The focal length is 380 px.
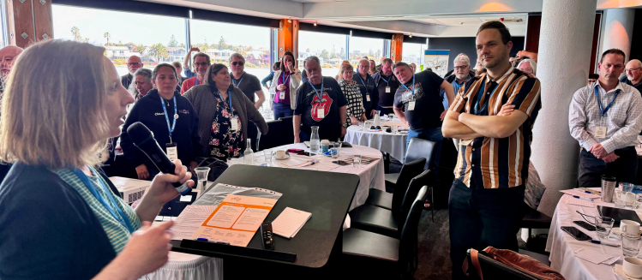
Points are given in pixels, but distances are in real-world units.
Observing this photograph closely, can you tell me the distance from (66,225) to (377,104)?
6.72 metres

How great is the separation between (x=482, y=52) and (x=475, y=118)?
0.36 metres

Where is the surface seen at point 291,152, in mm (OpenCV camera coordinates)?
(-273, 117, 3432)

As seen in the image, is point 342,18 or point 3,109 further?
point 342,18

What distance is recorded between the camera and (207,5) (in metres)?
8.23

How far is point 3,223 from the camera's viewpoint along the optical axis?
69 centimetres

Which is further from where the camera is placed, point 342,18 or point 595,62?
point 342,18

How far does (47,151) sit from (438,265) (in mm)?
2832

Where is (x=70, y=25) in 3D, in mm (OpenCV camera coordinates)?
(-4434, -2035, 6680)

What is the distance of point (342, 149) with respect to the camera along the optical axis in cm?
376

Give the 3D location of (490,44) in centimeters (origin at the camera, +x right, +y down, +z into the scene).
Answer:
(90, -51, 199)

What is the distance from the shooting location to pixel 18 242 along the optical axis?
2.26 ft

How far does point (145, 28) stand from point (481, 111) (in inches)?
303

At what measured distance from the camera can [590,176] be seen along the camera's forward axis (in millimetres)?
3180

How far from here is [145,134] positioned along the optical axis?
3.87ft

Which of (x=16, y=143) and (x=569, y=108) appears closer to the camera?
(x=16, y=143)

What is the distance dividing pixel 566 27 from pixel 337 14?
7.57 metres

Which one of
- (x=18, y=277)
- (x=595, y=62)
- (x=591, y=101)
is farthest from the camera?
(x=595, y=62)

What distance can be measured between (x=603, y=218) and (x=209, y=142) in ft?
9.31

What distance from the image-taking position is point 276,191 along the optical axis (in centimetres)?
142

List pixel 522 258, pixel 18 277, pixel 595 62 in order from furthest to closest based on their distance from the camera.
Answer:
pixel 595 62 > pixel 522 258 > pixel 18 277

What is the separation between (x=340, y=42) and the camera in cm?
1345

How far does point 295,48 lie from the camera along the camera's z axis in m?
10.8
